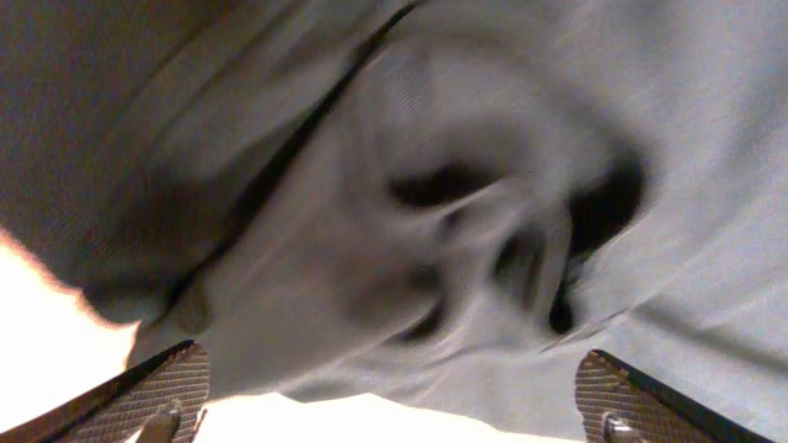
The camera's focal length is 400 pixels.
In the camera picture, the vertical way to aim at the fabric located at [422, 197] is up.
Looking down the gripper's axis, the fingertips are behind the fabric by 3 inches.
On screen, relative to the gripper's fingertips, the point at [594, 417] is lower.
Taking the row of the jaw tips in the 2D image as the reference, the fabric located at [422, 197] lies above it.
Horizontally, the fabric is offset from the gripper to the right.
